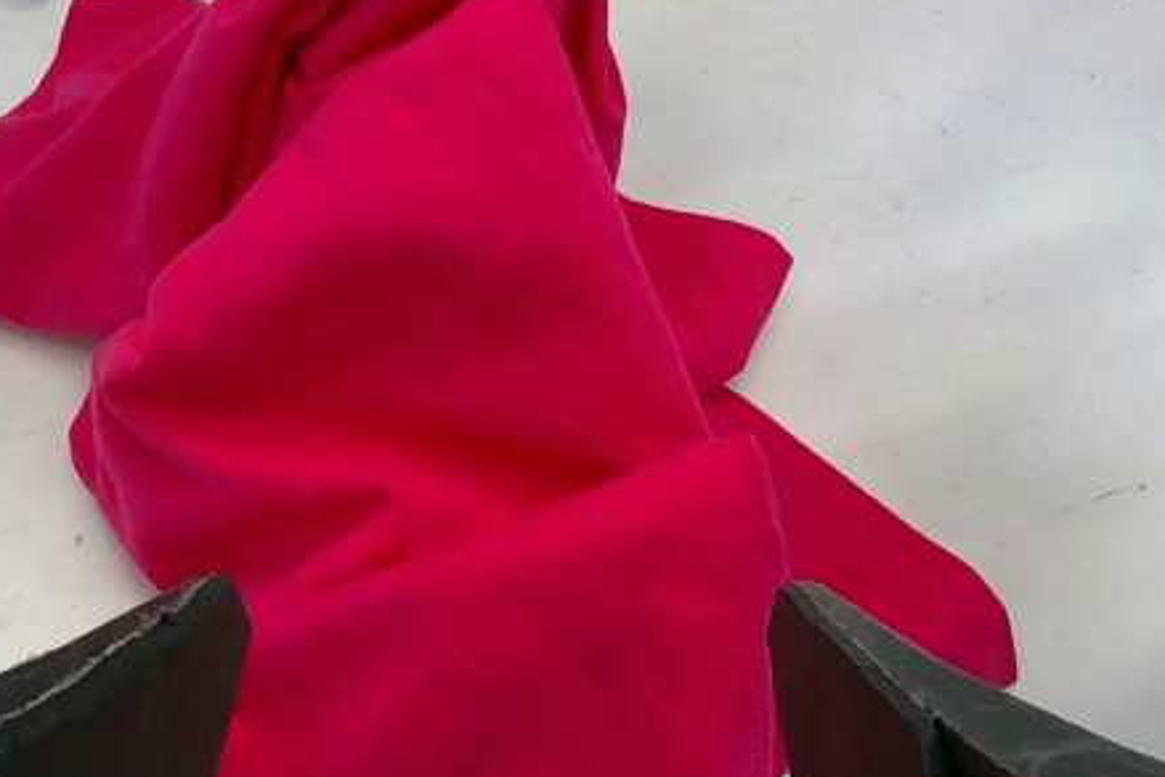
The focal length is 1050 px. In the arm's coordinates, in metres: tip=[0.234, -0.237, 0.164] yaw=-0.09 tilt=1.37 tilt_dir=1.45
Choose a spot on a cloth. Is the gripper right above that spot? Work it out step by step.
Cloth: at (410, 391)
Where the gripper would land: (458, 743)
Offset right in the image ~ -0.015 m
Offset up in the image ~ 0.080 m
Image right, in the arm's axes = (cos(yaw), sin(yaw)) = (cos(-0.09), sin(-0.09)) = (0.996, -0.090)
Image up, in the arm's axes = (-sin(yaw), cos(yaw)) = (0.090, 0.996)
Move = offset right * image right + offset up * image up = -0.015 * (0.996, -0.090) + 0.080 * (0.090, 0.996) = (-0.008, 0.081) m
Target = tip + move = (0.234, -0.237) + (-0.008, 0.081) = (0.226, -0.156) m
Distance to move = sqrt((-0.008)**2 + 0.081**2) = 0.081 m
Lined up (within 0.02 m)? 0.081 >= 0.02, so no
